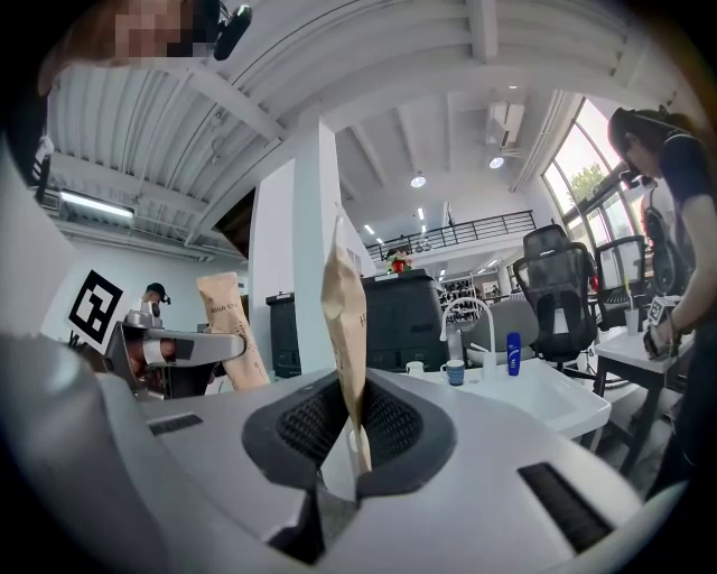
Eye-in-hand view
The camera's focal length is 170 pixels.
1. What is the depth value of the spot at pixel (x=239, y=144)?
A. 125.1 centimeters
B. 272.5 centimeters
A.
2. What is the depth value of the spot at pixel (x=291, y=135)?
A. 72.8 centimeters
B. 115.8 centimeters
B.
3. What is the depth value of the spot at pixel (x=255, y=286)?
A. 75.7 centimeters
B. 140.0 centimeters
B.
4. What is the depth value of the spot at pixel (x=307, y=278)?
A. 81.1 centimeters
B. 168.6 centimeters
A.
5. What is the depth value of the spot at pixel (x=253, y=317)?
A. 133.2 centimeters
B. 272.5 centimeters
A.
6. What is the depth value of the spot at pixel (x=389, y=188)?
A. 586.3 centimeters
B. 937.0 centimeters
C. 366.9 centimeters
A.
